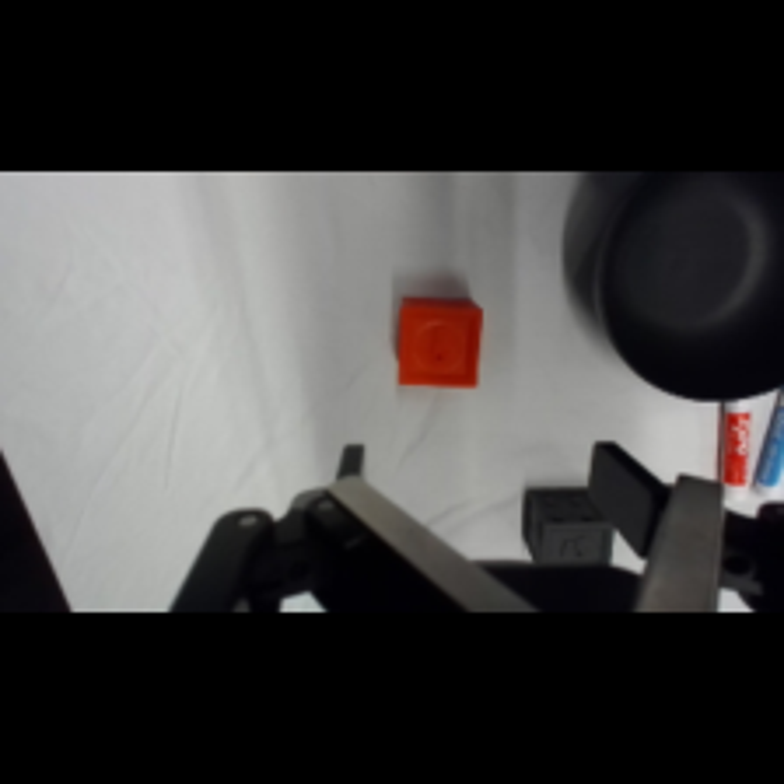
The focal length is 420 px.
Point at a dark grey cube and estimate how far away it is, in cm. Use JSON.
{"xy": [565, 523], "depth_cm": 33.9}
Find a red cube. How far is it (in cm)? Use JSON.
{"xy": [439, 341], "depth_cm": 29.2}
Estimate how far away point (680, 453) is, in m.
0.363
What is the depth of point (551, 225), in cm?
31.2
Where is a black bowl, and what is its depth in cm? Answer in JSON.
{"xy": [687, 281], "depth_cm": 31.8}
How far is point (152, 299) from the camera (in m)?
0.336
